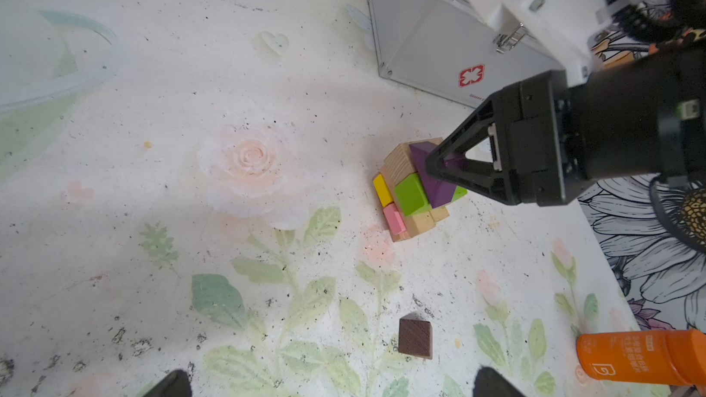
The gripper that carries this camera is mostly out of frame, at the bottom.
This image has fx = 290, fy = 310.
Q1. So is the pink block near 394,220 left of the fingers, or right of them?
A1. right

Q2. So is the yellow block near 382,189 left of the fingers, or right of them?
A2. right

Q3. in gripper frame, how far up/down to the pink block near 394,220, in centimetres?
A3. down: 4.5 cm

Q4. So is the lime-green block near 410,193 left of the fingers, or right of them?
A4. right

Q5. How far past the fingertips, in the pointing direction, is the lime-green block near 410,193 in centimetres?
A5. 18.9 cm

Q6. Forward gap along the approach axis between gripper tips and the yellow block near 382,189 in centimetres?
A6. 22.7 cm

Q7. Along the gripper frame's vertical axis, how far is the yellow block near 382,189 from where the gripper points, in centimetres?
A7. down: 2.2 cm

